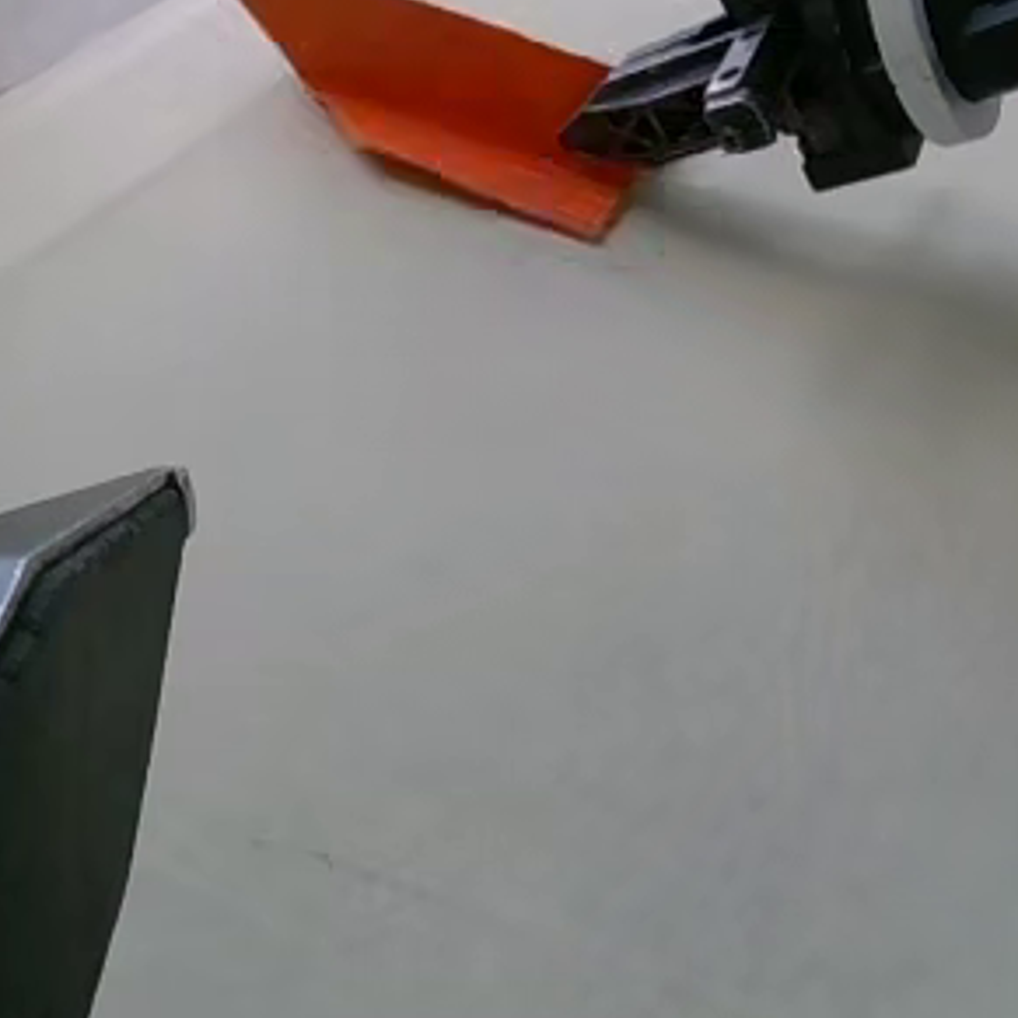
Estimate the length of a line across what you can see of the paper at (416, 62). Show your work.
True span: about 4.6 cm
Endpoints: (382, 158), (437, 4)
Span in the image = sqrt((437 - 382)^2 + (158 - 4)^2) = 164 px
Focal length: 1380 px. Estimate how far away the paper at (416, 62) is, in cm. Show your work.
Distance from the camera = focal length * true span / span in the image = 1380 * 4.6 / 164 = 38.7 cm
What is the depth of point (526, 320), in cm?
35.0
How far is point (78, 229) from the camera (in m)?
0.358
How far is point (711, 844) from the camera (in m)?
0.237
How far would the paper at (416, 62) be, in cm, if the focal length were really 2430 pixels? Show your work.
Distance from the camera = focal length * true span / span in the image = 2430 * 4.6 / 164 = 68.2 cm
